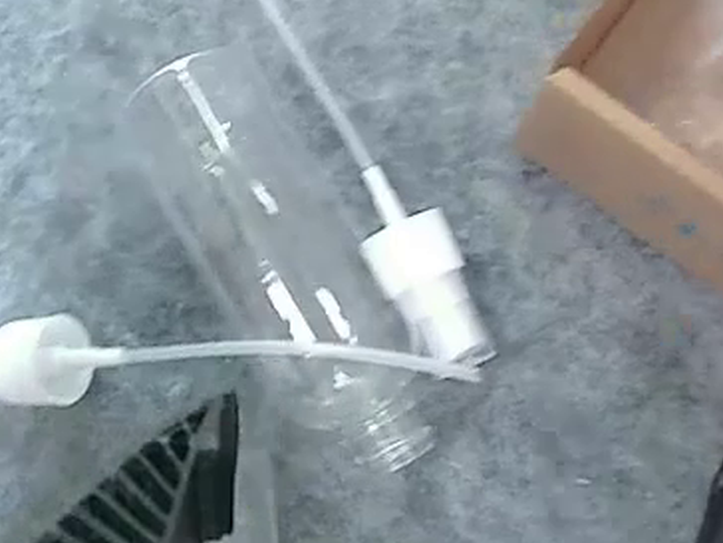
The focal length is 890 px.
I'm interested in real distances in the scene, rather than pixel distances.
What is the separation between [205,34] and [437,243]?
0.096m

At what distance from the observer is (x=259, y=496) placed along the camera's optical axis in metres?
0.237

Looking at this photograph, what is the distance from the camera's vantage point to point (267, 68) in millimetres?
258

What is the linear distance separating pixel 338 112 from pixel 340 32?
2.4cm

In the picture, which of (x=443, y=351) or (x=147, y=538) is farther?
(x=443, y=351)

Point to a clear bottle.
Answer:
(271, 253)

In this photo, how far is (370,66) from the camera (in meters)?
0.256

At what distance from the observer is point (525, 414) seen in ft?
0.778

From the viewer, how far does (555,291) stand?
0.794ft

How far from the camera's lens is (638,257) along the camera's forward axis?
0.243 metres

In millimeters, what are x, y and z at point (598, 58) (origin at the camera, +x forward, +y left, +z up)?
(250, -65, 58)

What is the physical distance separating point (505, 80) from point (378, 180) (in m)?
0.046

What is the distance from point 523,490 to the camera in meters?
0.234

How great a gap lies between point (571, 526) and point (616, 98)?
11.5 centimetres

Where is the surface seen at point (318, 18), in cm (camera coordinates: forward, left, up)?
(26.0, 1.2, 7.3)

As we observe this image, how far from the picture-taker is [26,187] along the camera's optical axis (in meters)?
0.256
